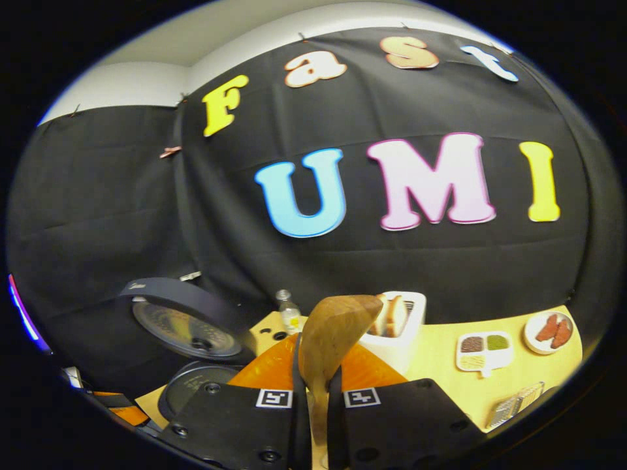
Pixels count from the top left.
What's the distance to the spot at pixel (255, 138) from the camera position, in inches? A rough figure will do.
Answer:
28 inches.
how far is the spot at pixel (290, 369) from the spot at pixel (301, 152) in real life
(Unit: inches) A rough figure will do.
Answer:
27 inches.
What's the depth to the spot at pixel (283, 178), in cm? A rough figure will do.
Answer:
70 centimetres.
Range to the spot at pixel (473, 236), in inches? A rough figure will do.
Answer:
20 inches.
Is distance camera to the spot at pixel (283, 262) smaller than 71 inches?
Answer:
Yes.
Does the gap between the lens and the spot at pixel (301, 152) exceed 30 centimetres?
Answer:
Yes.
